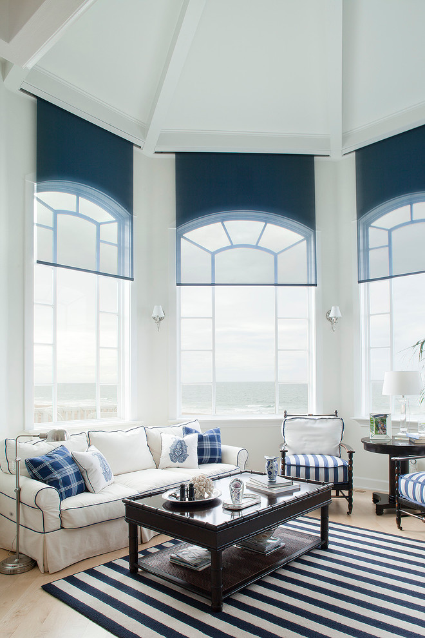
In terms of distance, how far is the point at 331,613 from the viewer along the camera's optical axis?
2.71m

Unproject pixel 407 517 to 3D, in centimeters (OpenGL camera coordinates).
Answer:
(185, -189, -454)

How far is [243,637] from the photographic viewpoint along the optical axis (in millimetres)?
2486

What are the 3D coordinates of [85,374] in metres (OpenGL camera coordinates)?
(-1.40, -0.61, -5.24)

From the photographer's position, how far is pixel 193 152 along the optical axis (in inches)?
232

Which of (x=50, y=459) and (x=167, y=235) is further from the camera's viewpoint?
(x=167, y=235)

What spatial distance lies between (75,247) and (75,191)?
1.96 feet

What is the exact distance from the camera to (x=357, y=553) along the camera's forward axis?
11.8 ft

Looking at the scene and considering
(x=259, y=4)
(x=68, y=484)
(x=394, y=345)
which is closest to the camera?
(x=68, y=484)

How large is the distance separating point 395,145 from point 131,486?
4.63 meters

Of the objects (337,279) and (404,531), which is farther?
(337,279)

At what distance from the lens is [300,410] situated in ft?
20.0

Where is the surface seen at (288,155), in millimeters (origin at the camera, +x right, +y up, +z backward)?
(957, 2046, -5984)

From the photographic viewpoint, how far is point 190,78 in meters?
5.35

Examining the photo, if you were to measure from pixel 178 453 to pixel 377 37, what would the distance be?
4.66 m

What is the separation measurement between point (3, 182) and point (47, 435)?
7.78ft

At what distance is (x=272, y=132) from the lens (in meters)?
5.85

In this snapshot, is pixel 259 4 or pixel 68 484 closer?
pixel 68 484

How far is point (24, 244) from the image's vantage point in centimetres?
456

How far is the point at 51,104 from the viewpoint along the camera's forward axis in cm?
483

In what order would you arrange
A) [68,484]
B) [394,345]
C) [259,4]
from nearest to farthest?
[68,484], [259,4], [394,345]

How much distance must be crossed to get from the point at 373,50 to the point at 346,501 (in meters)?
4.74

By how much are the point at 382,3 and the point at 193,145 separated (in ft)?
7.90
